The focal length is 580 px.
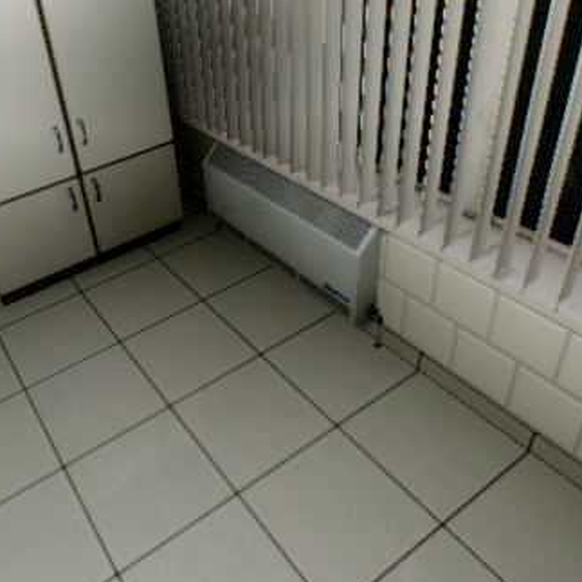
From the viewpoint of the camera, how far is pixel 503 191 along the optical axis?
222 cm

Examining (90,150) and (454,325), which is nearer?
(454,325)

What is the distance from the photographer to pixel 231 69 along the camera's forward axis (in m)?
2.70

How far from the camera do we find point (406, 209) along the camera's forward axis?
2.27 meters

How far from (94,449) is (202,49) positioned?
193cm

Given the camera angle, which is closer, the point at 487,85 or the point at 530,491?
the point at 487,85

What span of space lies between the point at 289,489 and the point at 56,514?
0.88 m

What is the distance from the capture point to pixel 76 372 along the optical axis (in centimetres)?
269

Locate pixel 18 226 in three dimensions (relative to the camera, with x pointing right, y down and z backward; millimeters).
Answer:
(-1427, -335, -2805)

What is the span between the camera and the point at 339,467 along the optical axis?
237 cm

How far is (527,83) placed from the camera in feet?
6.44

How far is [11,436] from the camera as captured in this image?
241 cm

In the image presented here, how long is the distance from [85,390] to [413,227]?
160cm

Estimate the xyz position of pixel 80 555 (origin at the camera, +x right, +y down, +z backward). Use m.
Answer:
(-0.75, 0.92, -2.06)

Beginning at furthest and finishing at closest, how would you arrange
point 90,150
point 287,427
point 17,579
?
1. point 90,150
2. point 287,427
3. point 17,579

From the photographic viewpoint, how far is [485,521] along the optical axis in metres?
2.24

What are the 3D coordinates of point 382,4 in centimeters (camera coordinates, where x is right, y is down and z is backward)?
(30, -97, -193)

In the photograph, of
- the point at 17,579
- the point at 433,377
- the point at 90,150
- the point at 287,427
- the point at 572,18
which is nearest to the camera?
the point at 572,18

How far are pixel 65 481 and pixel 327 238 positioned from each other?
4.87ft

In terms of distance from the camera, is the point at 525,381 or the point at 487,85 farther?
the point at 525,381

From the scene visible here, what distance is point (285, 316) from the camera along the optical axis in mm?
3009

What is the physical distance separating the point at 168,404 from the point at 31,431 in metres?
0.60

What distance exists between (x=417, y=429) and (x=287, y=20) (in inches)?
68.3
